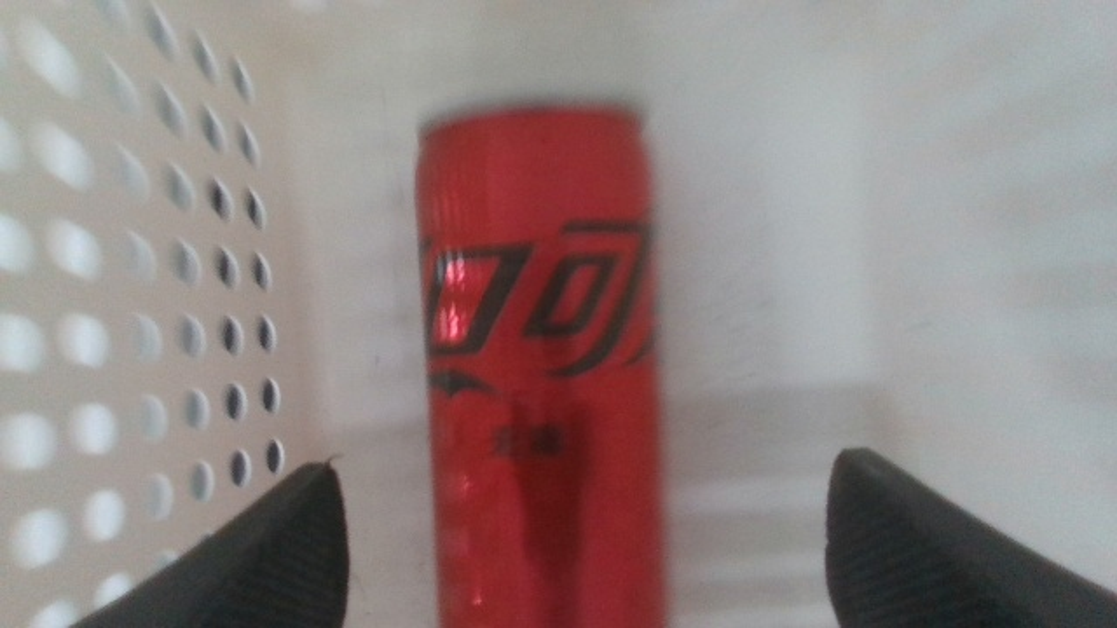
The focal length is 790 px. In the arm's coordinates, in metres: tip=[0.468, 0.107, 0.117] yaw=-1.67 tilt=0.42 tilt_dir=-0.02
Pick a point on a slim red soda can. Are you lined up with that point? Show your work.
Slim red soda can: pixel (533, 351)
Going straight down, the gripper lands at: (593, 457)
Gap right in the picture ≈ -0.012 m
Gap up in the picture ≈ 0.024 m
Picture right, in the arm's axes = (cos(yaw), sin(yaw)) = (cos(-1.67), sin(-1.67)) = (-0.099, -0.995)
Picture up, in the arm's axes = (-sin(yaw), cos(yaw)) = (0.995, -0.099)
Move = gap right * picture right + gap up * picture up = -0.012 * (-0.099, -0.995) + 0.024 * (0.995, -0.099) = (0.025, 0.010) m
New position = tip + move = (0.468, 0.107) + (0.025, 0.010) = (0.493, 0.117) m
Length of the move = sqrt(0.025^2 + 0.010^2) = 0.027 m
Lined up (within 0.02 m)? 0.027 >= 0.02, so no
